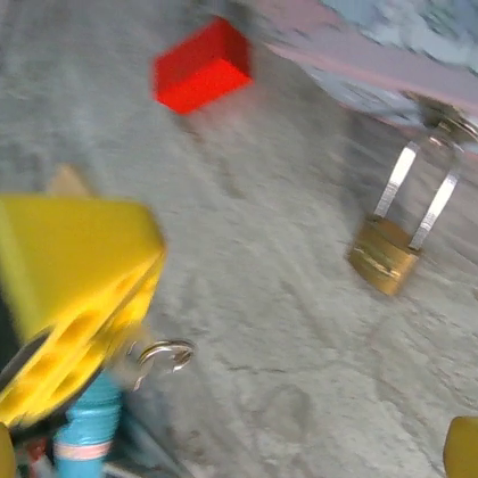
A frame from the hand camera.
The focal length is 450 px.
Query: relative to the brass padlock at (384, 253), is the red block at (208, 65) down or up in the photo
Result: up
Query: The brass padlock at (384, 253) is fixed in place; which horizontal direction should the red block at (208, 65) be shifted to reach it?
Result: right
